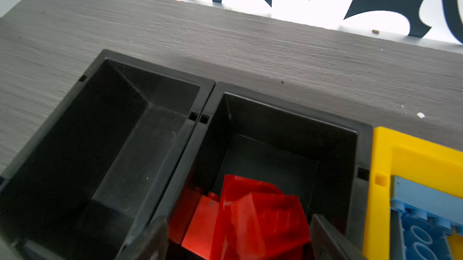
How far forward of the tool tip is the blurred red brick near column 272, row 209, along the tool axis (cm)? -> 1.5
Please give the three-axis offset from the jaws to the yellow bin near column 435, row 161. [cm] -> right: 13.3 / up: 1.3 / forward: 3.2
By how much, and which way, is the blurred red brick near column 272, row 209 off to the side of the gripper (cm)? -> right: 2.1
